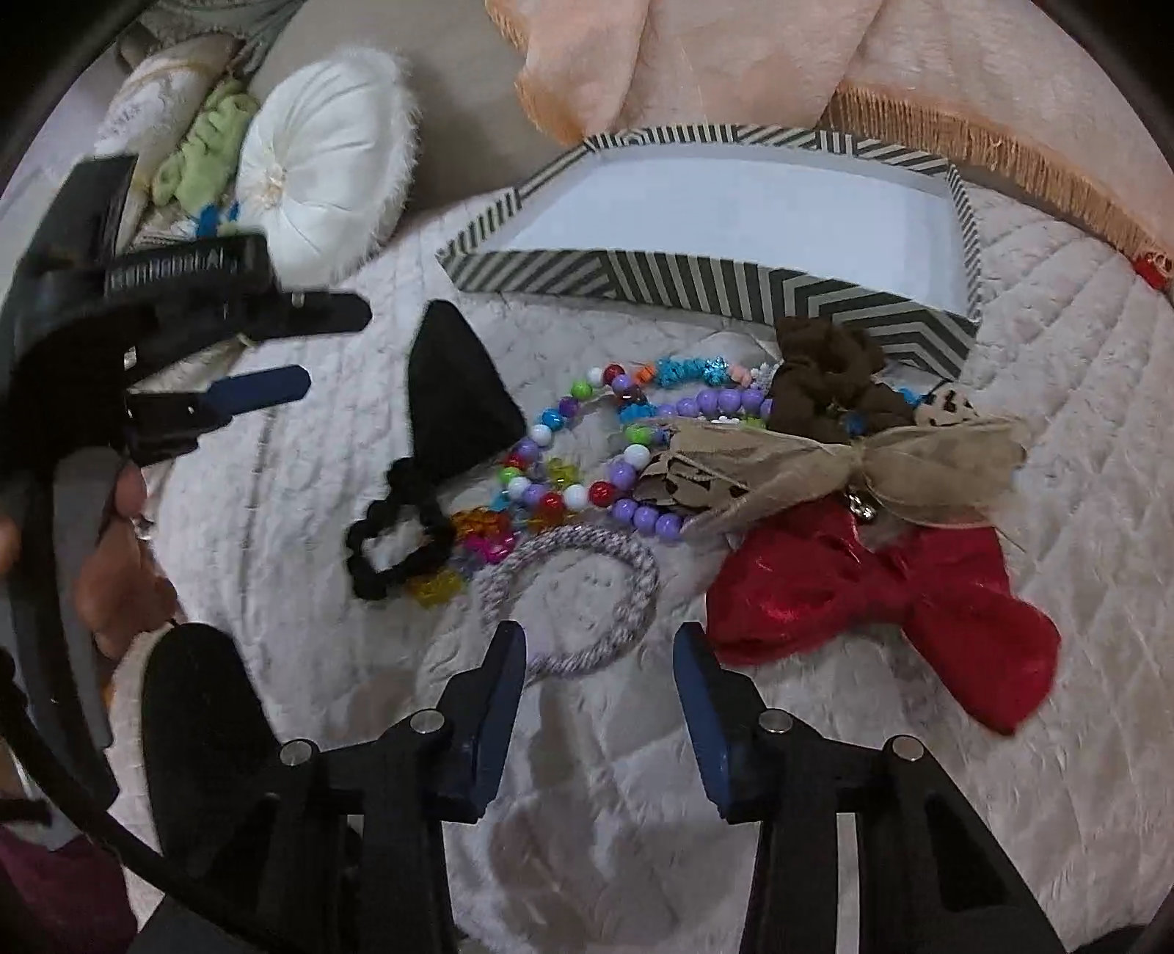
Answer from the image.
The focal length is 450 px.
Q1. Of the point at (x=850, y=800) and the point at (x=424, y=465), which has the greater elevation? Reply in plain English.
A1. The point at (x=850, y=800) is higher.

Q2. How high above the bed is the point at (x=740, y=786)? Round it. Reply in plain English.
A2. It's 6 centimeters up.

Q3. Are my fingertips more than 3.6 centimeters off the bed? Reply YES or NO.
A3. NO

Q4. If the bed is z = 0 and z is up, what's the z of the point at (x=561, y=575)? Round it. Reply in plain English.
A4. It's 0 centimeters up.

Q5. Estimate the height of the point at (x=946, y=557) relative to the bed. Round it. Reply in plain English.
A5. It's 2 centimeters up.

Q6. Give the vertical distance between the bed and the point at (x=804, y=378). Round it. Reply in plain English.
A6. Its height is 2 centimeters.

